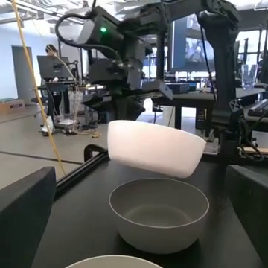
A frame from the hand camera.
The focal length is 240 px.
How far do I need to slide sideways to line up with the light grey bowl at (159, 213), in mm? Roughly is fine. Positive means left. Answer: -62
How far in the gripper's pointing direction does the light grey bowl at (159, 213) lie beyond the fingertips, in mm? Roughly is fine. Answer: 273
